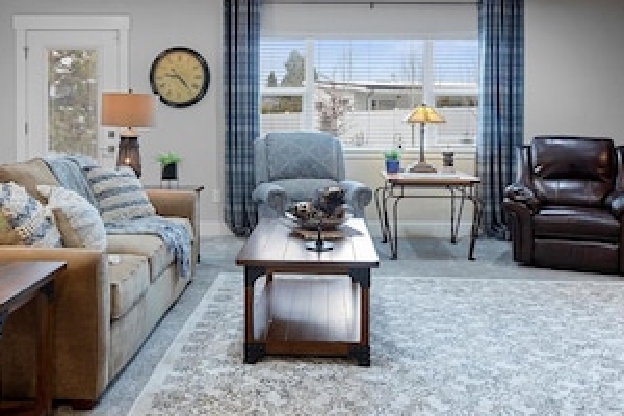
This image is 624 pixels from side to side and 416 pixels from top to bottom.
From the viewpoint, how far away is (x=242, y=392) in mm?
2828

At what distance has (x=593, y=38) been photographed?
6279mm

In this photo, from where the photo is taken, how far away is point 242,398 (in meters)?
2.77

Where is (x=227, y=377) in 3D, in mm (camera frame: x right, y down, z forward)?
(-363, 716, 2974)

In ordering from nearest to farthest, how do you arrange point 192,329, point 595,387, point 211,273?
1. point 595,387
2. point 192,329
3. point 211,273

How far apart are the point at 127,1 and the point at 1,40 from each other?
127 cm

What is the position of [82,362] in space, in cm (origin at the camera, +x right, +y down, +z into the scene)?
(-88, 59, 265)

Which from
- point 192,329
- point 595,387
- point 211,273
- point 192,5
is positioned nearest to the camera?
point 595,387

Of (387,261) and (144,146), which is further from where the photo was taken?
(144,146)

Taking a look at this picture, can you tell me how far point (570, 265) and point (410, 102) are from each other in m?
2.24

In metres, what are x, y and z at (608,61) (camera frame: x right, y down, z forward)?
(2.79, -1.39, 6.31)

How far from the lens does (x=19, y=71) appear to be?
628 cm

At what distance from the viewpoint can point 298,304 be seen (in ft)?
12.6

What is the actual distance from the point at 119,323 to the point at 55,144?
4034mm

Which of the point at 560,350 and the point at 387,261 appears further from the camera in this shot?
the point at 387,261

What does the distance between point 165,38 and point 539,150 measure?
11.6ft

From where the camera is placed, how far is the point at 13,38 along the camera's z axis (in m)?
6.25

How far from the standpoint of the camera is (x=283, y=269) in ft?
10.1

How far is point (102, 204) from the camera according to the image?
4.07 meters

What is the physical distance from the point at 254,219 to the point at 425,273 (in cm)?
201

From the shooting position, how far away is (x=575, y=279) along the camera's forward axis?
480 cm

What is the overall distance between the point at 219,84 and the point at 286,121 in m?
0.74

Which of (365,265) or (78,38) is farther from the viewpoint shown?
(78,38)
